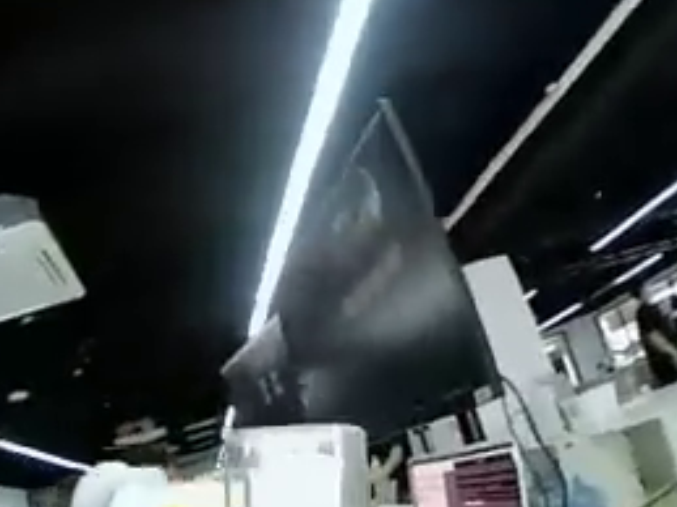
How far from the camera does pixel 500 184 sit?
3893 millimetres

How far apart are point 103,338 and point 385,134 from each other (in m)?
3.89

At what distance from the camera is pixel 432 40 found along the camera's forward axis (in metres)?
2.47

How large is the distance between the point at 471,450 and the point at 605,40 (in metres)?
2.65

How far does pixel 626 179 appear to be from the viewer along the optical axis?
427.4cm

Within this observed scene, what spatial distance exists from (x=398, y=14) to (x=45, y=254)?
6.478 feet

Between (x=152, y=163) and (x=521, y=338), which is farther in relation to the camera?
(x=521, y=338)

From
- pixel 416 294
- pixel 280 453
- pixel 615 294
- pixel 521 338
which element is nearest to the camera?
pixel 280 453

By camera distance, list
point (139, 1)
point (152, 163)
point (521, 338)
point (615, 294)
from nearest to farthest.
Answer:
point (139, 1)
point (152, 163)
point (521, 338)
point (615, 294)

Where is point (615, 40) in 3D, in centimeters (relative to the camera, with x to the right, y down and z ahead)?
(155.8, -125.7, 267.5)

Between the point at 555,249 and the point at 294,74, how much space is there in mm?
3677

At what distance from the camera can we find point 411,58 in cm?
255.4

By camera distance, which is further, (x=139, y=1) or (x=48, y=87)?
(x=48, y=87)

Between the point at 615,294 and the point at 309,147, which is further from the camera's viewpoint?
the point at 615,294

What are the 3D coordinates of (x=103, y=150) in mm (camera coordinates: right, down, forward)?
(-1059, -502, 2332)

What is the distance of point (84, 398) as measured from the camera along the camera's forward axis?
15.607 ft

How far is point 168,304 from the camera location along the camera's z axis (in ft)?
12.58

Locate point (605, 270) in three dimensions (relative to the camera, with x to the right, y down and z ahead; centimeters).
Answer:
(269.9, 9.1, 512.1)

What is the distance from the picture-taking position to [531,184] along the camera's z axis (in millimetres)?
4012

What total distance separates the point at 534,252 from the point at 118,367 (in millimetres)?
3995

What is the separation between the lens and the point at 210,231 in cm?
322.8

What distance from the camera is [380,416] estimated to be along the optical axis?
73.3 centimetres

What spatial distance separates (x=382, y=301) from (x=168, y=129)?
78.14 inches
